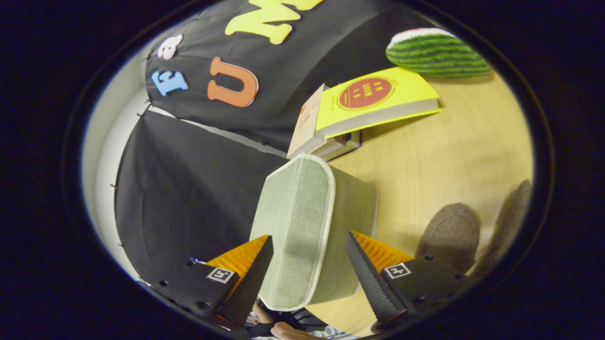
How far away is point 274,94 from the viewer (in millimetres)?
592

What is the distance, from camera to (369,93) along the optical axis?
259 millimetres

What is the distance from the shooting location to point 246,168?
3.248ft

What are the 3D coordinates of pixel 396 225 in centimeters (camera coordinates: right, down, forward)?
(14.4, 10.0, 19.9)

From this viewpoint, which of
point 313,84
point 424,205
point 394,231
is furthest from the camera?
point 313,84

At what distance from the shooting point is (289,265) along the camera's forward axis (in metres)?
0.14

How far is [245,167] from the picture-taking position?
3.246ft

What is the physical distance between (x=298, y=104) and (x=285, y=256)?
26.45 inches

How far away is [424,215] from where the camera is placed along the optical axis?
0.16 m

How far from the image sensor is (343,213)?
195 mm

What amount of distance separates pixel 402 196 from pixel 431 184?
0.06 metres

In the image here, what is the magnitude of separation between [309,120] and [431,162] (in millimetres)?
328

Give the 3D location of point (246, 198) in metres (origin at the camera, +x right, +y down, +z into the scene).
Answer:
(-0.415, 0.208, 0.968)

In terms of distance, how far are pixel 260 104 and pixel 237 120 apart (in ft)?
0.85

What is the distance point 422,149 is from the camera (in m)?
0.21

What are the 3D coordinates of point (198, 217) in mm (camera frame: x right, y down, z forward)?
(-733, 358, 791)

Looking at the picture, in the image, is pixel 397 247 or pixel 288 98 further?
pixel 288 98

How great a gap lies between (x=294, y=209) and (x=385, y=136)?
0.28 meters

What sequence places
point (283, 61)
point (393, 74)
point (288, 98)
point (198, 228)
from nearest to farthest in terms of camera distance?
point (393, 74) < point (283, 61) < point (288, 98) < point (198, 228)

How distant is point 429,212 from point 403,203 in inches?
2.09

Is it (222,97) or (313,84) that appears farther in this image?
(222,97)

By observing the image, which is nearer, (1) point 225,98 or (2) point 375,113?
(2) point 375,113

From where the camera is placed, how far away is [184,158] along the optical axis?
801 mm
